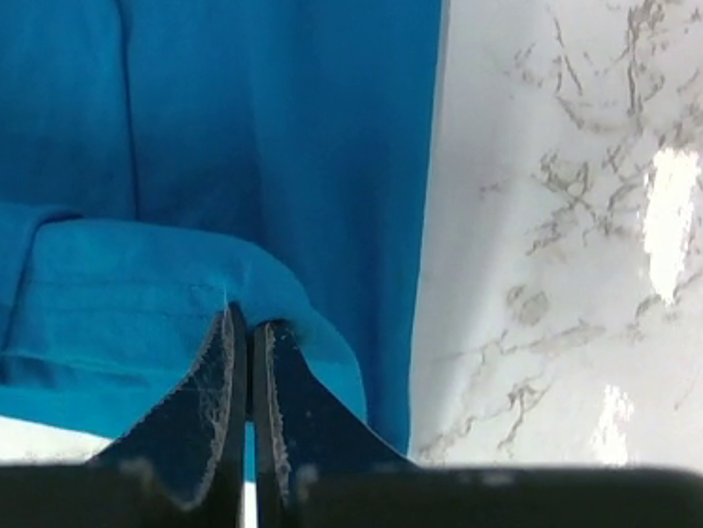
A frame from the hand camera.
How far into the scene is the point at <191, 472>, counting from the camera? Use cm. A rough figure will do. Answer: 7 cm.
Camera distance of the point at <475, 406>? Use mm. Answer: 249 mm.
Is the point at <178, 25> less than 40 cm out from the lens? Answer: Yes.
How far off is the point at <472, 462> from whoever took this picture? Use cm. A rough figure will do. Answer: 26 cm.
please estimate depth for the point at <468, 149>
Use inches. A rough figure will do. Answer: 9 in.
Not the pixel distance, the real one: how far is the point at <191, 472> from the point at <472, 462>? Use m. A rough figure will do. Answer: 0.20 m.
